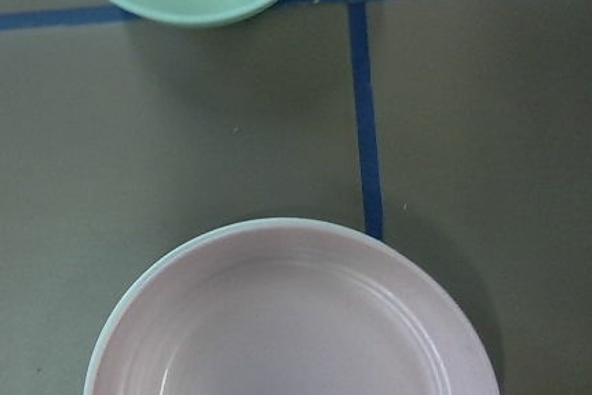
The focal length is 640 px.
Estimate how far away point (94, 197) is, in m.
0.345
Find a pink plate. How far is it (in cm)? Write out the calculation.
Location: (288, 381)
Endpoints: (87, 376), (493, 376)
Apparent size = 493 - 87 = 406 px
Real size ≈ 19.8 cm
Distance from the camera = focal length · real size / apparent size = 640 · 19.8 / 406 = 31.2 cm
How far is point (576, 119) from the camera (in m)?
0.342
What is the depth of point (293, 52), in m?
0.345
